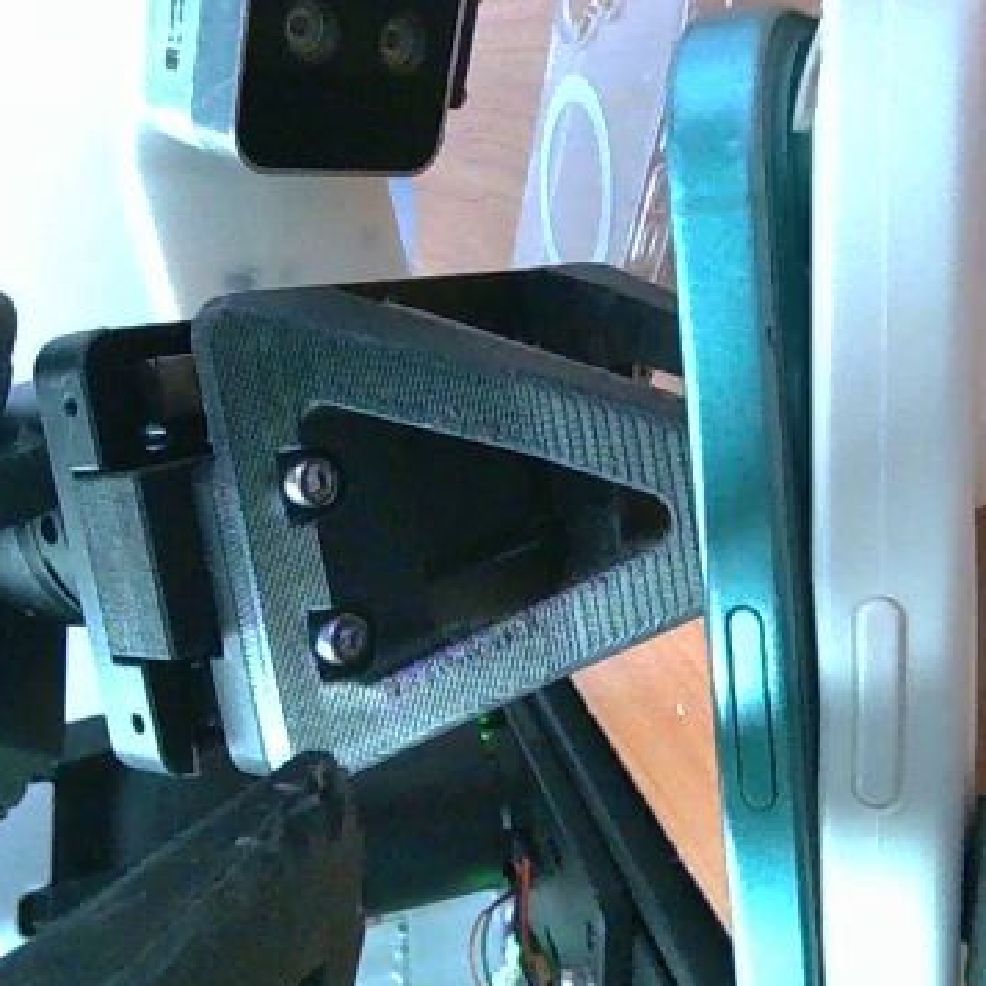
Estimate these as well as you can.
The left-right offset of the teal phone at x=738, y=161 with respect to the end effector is 0.005 meters to the right.
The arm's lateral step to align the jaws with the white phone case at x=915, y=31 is 0.017 meters to the right.
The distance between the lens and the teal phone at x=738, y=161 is 0.083 meters.
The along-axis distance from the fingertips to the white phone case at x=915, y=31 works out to 0.011 meters.
